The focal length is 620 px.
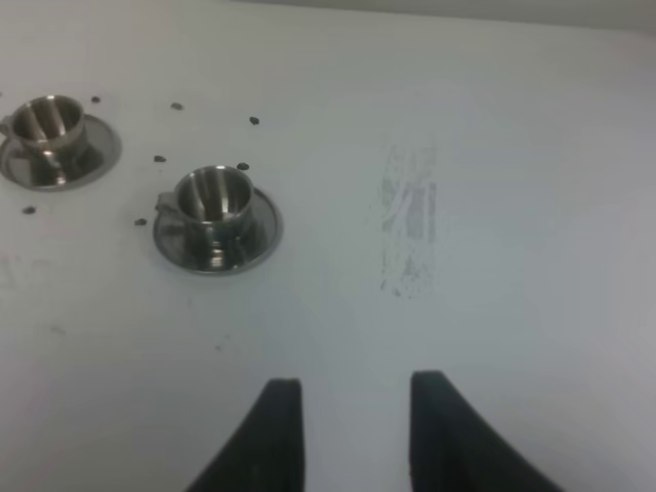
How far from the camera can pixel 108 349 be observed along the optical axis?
415 mm

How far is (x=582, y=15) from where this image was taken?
27.03 inches

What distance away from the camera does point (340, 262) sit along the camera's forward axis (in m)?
0.468

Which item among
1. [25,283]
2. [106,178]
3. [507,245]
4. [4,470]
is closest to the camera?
[4,470]

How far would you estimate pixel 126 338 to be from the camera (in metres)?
0.421

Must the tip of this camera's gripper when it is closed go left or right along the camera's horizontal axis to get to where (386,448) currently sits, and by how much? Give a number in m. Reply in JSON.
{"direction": "right", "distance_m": 0.031}

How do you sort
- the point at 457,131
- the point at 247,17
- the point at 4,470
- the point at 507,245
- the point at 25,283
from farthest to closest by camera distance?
the point at 247,17 → the point at 457,131 → the point at 507,245 → the point at 25,283 → the point at 4,470

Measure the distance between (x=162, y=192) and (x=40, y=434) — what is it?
0.212 metres

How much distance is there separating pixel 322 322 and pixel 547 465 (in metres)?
0.166

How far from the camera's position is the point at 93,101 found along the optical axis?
588 millimetres

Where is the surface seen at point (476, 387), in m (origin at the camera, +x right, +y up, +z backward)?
(0.094, -0.090, -0.404)

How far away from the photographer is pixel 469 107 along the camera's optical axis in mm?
596

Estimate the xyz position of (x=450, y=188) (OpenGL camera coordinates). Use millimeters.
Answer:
(100, 50, -523)

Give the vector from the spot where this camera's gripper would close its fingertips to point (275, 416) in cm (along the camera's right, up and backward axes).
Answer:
(-1.1, 0.3, 2.2)

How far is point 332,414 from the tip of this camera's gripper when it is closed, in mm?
279

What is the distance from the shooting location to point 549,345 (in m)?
0.426

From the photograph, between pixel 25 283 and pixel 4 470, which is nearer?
pixel 4 470

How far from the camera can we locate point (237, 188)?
470 mm

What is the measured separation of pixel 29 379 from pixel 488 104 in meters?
0.453

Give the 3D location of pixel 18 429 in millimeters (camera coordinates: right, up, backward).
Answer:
(-186, -109, -377)

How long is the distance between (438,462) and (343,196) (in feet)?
1.398

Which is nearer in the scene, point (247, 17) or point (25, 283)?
point (25, 283)

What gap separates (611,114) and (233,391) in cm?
43.7

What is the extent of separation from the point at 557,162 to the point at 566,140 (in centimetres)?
3.2

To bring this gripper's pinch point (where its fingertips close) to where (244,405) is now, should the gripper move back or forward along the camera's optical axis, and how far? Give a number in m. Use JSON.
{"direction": "forward", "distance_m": 0.271}

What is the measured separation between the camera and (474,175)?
0.533 m
